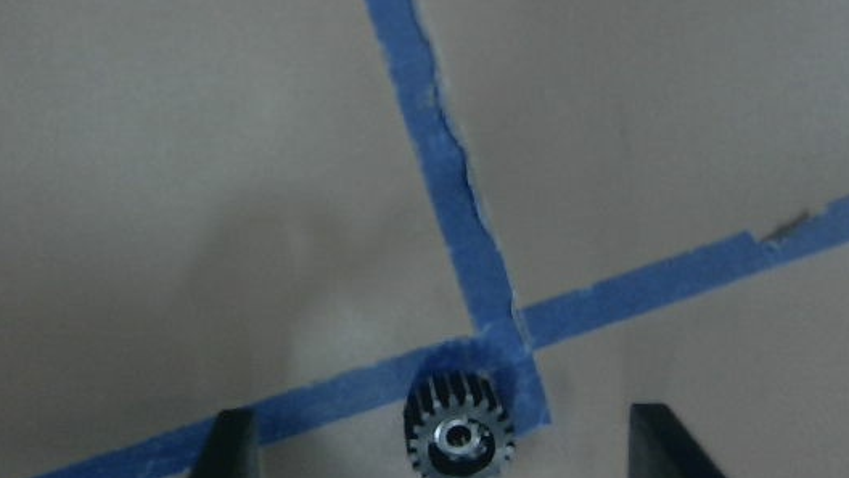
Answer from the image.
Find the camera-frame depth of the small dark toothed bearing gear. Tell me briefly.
It's 15.1 cm away.

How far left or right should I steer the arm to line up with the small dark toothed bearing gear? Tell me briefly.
0.3 cm to the right or so.

